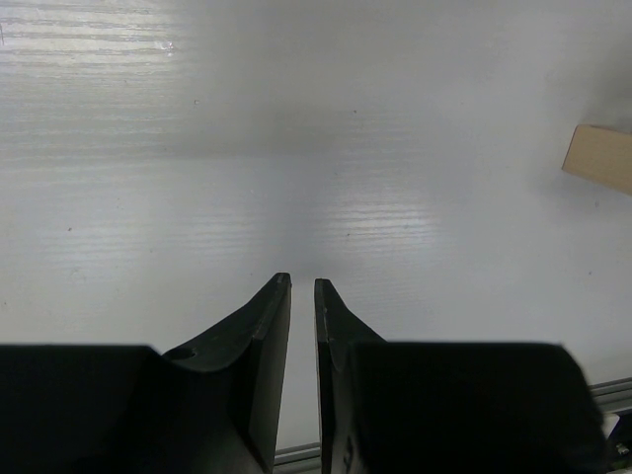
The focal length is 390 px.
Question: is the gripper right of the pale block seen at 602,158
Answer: no

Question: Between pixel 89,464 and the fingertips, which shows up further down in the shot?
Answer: pixel 89,464

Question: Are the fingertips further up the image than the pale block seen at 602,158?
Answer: no

